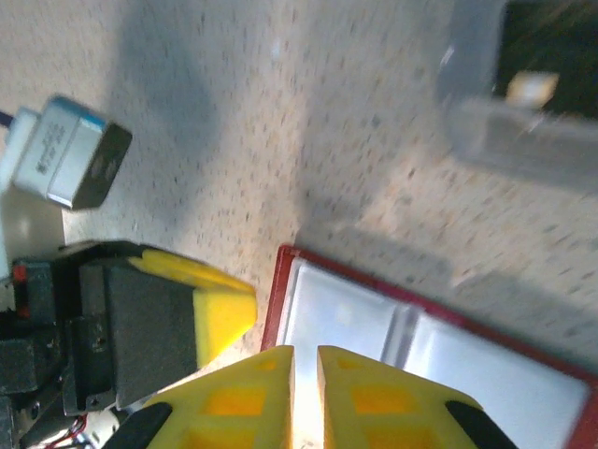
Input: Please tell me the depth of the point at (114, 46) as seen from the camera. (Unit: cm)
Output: 28.5 cm.
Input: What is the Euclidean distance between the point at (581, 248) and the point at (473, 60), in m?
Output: 0.081 m.
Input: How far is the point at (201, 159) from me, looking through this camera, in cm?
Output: 24.2 cm.
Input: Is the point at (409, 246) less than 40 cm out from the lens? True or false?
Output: True.
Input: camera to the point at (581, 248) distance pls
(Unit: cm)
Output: 13.0 cm.
